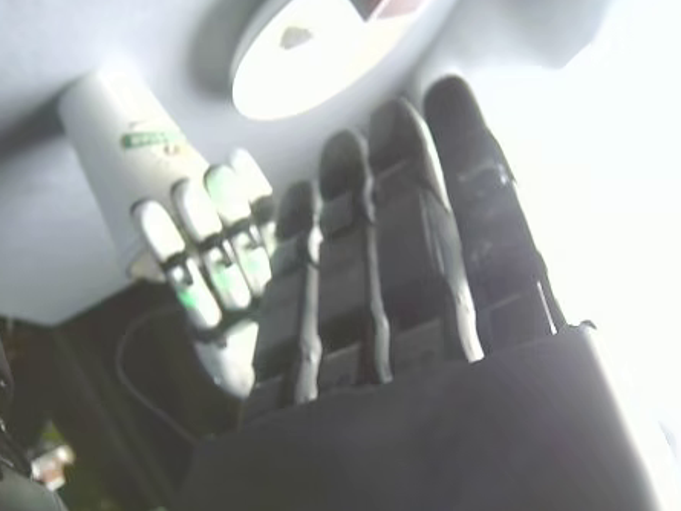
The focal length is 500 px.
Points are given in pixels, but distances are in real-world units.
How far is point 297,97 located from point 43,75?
22.6cm

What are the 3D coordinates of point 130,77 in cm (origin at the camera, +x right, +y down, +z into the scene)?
(-14.0, -11.8, 34.9)

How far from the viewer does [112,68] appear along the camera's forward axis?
33.4cm

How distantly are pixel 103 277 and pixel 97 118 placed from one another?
17.23 inches

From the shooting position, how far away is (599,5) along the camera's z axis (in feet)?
1.686

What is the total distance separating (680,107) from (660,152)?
0.051m

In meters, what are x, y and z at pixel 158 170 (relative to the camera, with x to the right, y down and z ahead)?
(-0.110, -0.051, 0.309)

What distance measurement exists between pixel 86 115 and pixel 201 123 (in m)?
0.158

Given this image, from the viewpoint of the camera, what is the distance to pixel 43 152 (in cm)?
36.4

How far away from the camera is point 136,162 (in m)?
0.307

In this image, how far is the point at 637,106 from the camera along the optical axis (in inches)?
21.24

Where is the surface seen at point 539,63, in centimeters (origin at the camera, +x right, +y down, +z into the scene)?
(21.9, -21.0, 58.5)

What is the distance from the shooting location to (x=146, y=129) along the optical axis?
1.058ft

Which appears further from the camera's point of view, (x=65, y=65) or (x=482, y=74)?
(x=482, y=74)

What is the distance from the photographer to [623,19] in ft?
1.657

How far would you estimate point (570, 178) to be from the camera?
2.083 ft

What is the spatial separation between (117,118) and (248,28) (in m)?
0.109

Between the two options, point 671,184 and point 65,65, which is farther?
point 671,184

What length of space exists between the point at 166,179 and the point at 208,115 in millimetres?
181

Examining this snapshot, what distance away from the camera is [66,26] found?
280 millimetres

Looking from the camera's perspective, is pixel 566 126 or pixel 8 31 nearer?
pixel 8 31
